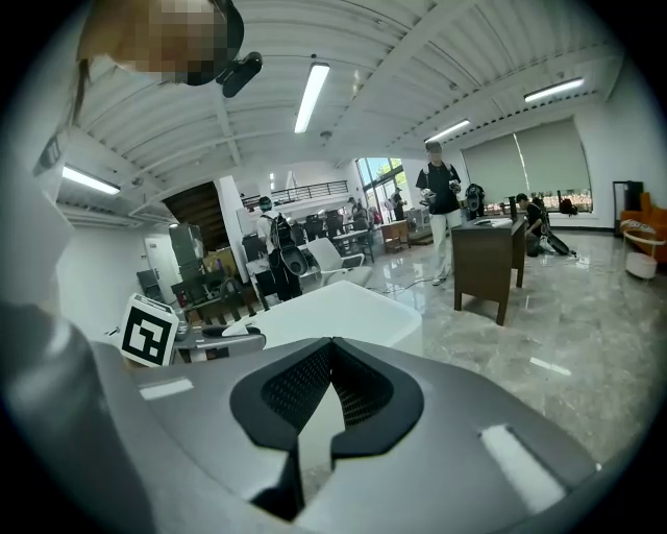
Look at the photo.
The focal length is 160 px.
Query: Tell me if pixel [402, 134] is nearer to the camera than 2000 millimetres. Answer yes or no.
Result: No.
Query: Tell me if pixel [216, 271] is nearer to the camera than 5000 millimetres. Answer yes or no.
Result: Yes.
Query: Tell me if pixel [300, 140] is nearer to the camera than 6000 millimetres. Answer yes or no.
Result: Yes.
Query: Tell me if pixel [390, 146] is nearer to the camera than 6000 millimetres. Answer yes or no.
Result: Yes.
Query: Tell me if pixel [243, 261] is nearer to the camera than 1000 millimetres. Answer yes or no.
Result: No.
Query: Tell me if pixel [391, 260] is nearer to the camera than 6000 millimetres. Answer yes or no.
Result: Yes.
